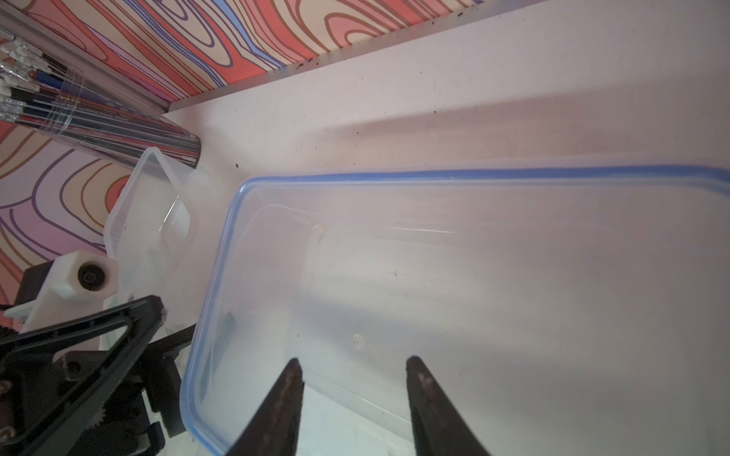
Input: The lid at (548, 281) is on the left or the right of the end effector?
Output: Right!
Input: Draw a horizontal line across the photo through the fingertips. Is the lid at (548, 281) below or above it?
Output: The lid at (548, 281) appears above the fingertips in the photo.
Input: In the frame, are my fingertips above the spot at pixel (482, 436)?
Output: Yes.
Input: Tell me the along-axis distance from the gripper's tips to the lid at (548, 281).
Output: About 6.2 centimetres, forward only.
